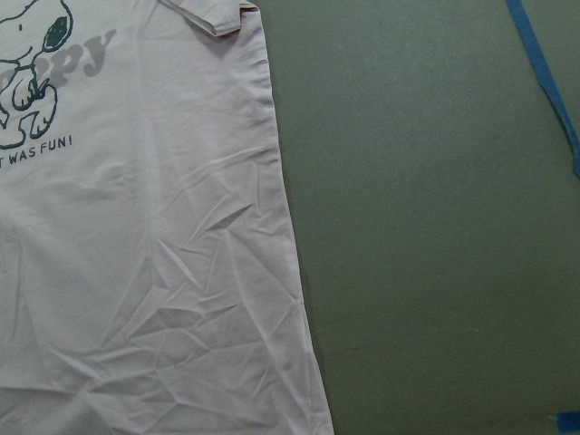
true distance pixel x=481, y=64 to pixel x=15, y=413 = 43 cm
distance from camera to pixel x=481, y=64 = 30 cm
pixel x=277, y=24 z distance from camera = 35 cm
pixel x=262, y=401 or pixel x=13, y=333 farther away = Pixel x=13, y=333
